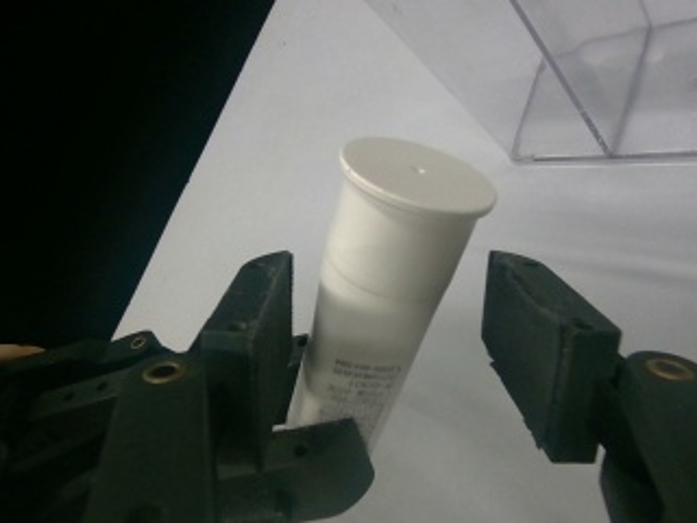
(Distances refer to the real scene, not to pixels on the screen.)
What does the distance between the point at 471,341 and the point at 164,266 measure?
1.074 ft

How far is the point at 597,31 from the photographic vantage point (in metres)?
0.119

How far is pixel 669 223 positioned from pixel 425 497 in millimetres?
127

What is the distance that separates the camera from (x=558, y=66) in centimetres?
13.5

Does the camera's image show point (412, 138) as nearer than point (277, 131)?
Yes

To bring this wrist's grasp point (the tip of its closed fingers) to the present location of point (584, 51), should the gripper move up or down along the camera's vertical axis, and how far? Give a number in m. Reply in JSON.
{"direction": "up", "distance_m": 0.063}

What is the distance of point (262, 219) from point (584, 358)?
294mm

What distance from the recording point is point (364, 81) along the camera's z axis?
12.44 inches

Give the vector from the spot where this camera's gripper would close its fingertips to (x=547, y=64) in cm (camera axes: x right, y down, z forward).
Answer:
(4.9, -6.4, 2.4)

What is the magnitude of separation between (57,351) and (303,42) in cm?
34.4

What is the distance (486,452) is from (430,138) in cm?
15.6

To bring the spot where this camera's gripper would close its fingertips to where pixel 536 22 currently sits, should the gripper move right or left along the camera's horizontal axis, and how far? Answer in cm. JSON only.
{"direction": "right", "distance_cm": 4.1}

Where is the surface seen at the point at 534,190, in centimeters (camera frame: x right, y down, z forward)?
(7.5, -2.9, 19.2)

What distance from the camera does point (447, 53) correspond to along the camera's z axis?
148 mm

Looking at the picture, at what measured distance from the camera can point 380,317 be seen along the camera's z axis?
0.279ft

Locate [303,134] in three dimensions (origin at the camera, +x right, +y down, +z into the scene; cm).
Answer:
(-3.3, -9.4, 34.7)

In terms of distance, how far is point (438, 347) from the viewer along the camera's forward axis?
0.643ft

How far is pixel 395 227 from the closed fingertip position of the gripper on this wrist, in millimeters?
37

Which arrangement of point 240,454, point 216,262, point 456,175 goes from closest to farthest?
point 240,454, point 456,175, point 216,262

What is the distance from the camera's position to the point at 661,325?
143mm

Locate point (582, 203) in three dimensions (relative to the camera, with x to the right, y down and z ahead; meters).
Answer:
(0.087, -0.021, 0.175)

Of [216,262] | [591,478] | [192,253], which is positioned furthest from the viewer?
[192,253]

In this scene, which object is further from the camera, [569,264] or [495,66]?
[569,264]

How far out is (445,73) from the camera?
0.520ft

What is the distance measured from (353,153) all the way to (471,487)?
132 mm

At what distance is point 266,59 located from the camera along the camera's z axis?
0.450 m

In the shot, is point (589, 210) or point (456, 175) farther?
point (589, 210)
